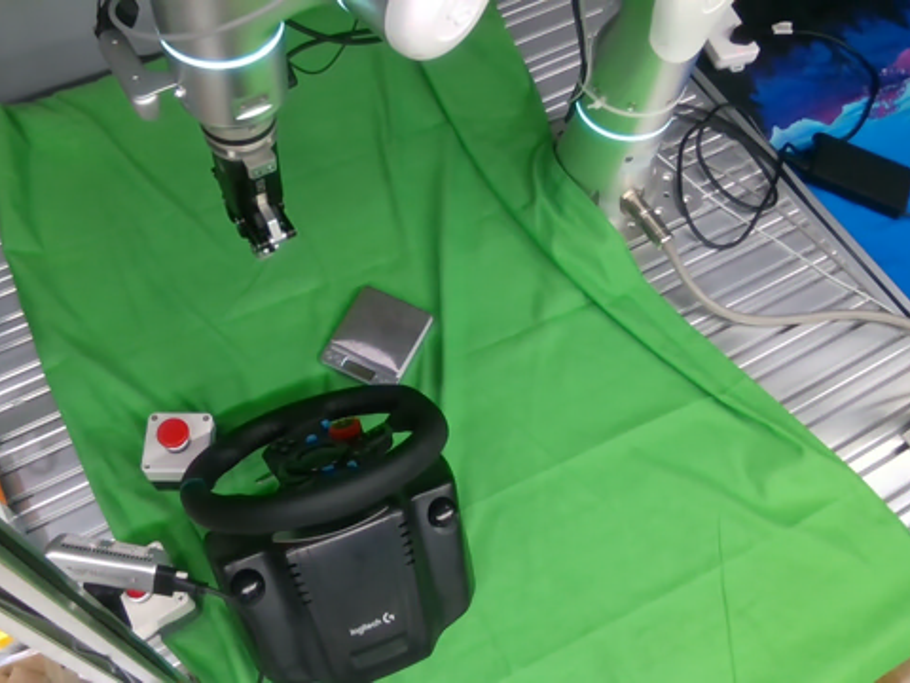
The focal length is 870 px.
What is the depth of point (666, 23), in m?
0.899
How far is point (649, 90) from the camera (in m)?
1.001
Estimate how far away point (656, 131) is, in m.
1.078
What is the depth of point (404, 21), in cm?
62.3
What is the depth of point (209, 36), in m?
0.654
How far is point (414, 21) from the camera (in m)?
0.621
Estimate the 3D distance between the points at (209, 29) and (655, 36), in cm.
50.6
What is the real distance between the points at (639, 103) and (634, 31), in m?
0.098
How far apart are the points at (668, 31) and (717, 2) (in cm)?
5.6
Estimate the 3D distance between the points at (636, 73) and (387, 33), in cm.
44.3
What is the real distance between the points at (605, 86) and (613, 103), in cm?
2.3
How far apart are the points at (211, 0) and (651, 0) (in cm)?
48.4
